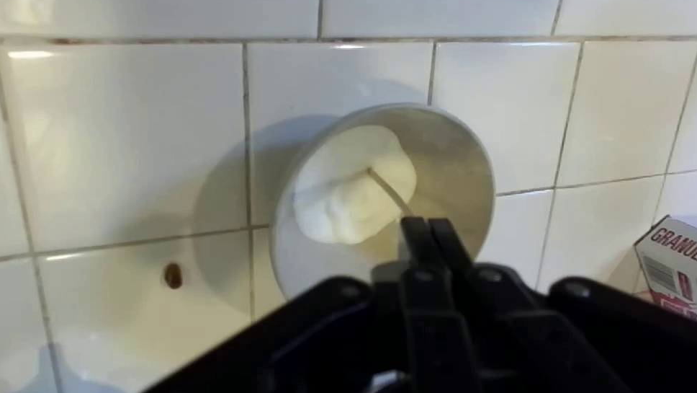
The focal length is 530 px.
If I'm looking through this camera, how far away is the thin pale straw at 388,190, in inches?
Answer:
12.9 in
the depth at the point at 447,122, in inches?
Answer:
11.2 in
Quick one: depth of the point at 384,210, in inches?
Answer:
13.2 in
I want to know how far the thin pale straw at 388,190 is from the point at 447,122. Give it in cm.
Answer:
6.3 cm
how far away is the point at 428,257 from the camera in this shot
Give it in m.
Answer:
0.141 m
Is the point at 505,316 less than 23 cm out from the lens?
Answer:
yes
